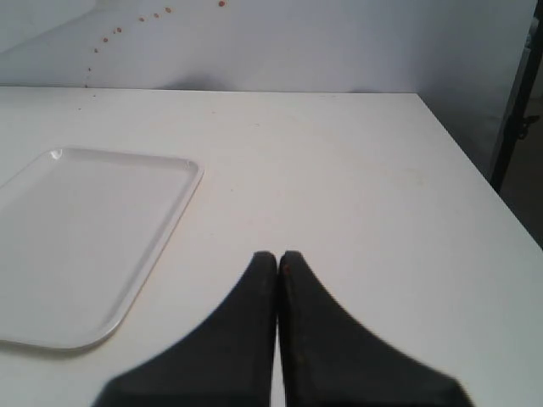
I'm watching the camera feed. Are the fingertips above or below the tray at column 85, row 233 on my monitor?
below
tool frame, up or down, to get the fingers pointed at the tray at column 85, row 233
down
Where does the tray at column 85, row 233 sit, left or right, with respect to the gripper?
left
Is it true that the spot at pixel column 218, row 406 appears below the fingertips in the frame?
yes
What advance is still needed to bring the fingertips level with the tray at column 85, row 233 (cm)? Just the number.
26.7
